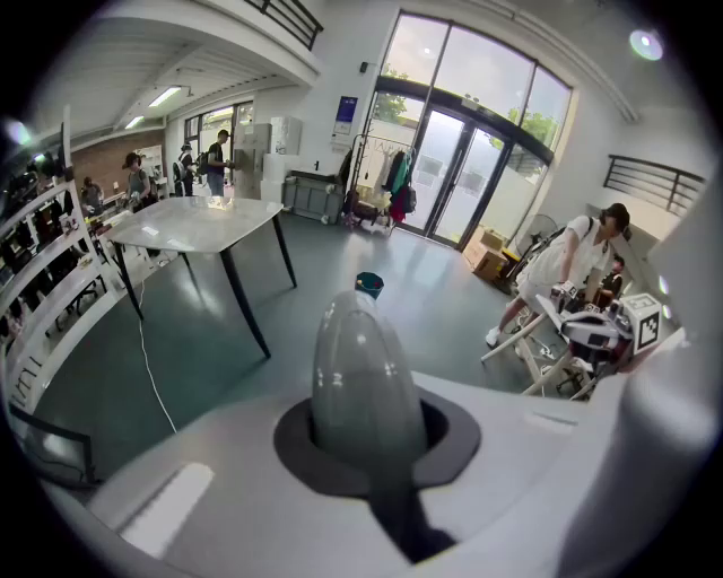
1. Quick check: how far is pixel [443, 196] from pixel [452, 358] (cm)?
287 centimetres
2. Given pixel [327, 187] and pixel [257, 246], return the one farther from the camera.
pixel [327, 187]
3. how about pixel [472, 178], is it farther than 120 centimetres from the camera
yes
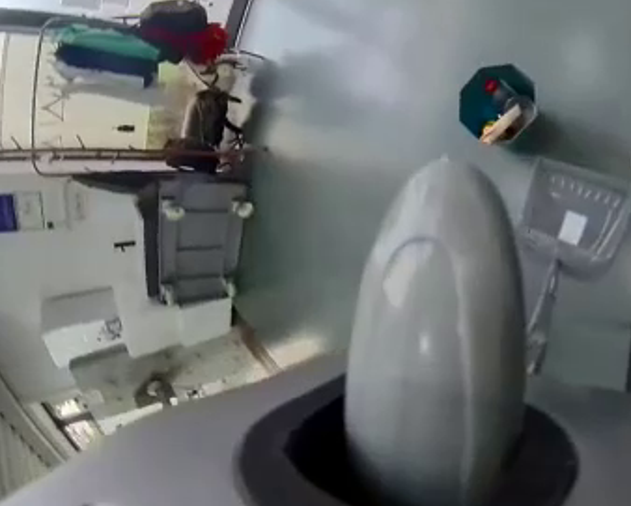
4. Quick check: how far is the trash can at [497, 101] from pixel [238, 238] (cm)?
214 centimetres
5. Given the trash can at [497, 101] and pixel [282, 47], return the one farther from the camera.
pixel [282, 47]
6. how about pixel [383, 183], is it farther than 50 centimetres from the camera
yes
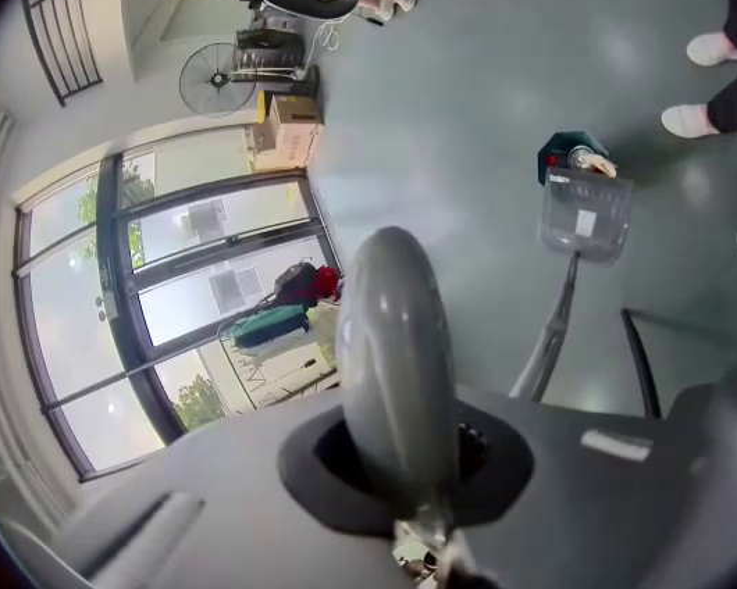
7. Quick check: how far is pixel [317, 132] from pixel [317, 359] (cm)?
242 centimetres
8. Given pixel [369, 122] and pixel [225, 311], return the one farther from the camera.
pixel [225, 311]
9. how about pixel [316, 182], is it farther than 300 centimetres from the camera
no
